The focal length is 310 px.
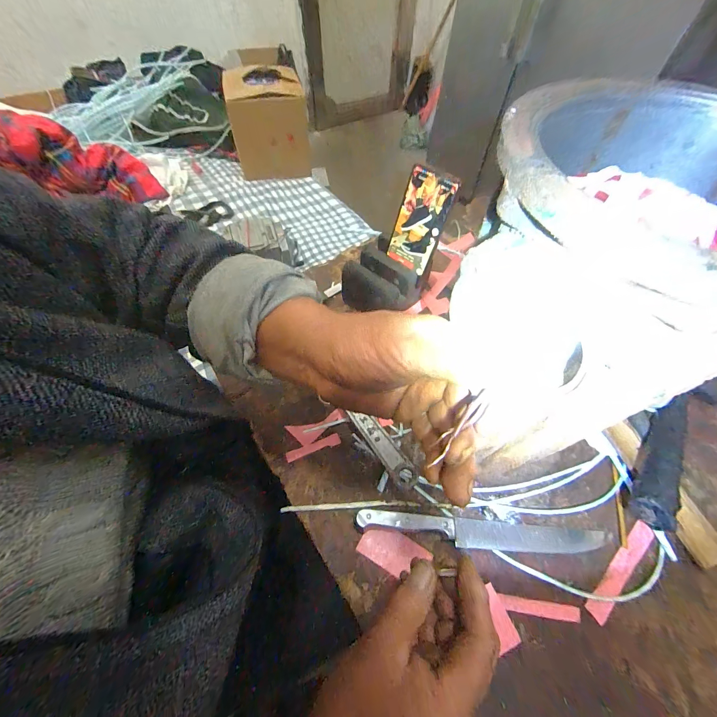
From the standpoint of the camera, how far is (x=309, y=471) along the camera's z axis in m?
0.405

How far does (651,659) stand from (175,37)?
9.095 ft

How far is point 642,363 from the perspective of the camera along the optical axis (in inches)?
6.82

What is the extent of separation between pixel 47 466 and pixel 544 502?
476mm

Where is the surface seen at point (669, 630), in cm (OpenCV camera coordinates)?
(33.5, 29.3, 33.5)

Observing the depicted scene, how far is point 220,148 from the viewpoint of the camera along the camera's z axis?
1.170 meters

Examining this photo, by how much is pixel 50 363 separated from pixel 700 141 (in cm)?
45.9

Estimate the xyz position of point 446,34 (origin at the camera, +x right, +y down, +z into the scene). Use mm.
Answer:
(528, -1933, 1861)

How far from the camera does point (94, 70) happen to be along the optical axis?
1229 millimetres

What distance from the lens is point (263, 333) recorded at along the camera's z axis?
0.240m

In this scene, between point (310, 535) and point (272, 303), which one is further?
point (310, 535)

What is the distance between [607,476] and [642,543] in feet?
0.246

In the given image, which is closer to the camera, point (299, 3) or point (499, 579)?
point (499, 579)

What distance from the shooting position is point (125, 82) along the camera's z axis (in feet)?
3.853

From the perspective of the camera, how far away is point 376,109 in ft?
7.289

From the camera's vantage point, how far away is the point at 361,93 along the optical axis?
2.131 meters

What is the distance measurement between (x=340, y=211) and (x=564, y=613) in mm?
1044

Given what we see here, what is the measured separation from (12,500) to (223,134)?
53.70 inches

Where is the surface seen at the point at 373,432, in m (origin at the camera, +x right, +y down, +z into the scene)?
(0.019, 0.093, 0.391)

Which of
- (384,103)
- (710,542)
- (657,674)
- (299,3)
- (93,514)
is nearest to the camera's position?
(93,514)

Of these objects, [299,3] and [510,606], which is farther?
[299,3]

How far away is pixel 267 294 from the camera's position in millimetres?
235

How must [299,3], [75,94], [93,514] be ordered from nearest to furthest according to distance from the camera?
[93,514] → [75,94] → [299,3]
